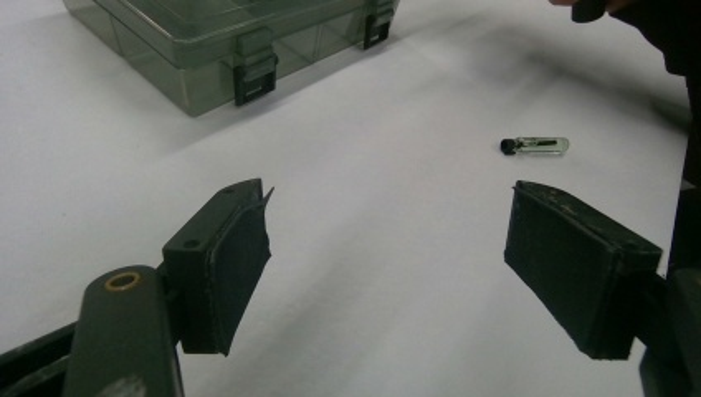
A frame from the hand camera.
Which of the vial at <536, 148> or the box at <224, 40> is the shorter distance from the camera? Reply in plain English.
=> I'd say the box.
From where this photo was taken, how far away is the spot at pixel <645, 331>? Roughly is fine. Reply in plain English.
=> Roughly 66 mm.
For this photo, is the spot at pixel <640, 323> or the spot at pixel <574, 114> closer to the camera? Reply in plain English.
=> Should be the spot at pixel <640, 323>.
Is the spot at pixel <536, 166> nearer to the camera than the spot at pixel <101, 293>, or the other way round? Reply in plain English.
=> The spot at pixel <101, 293> is in front.
